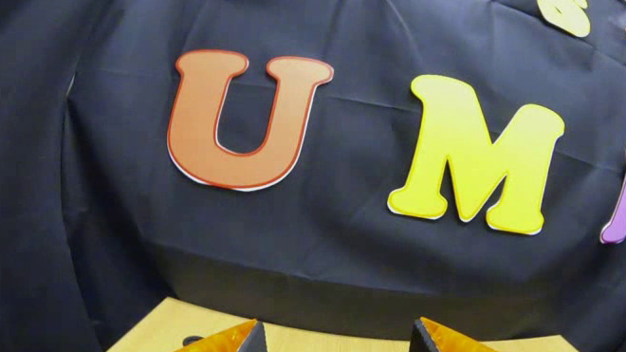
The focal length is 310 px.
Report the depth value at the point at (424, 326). Approximately 11.5 centimetres
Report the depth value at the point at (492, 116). Approximately 49.6 centimetres
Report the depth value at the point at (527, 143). Approximately 48.9 centimetres
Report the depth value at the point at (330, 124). Approximately 53.0 centimetres
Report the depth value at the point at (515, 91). Approximately 48.9 centimetres
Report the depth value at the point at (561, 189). Approximately 48.5 centimetres
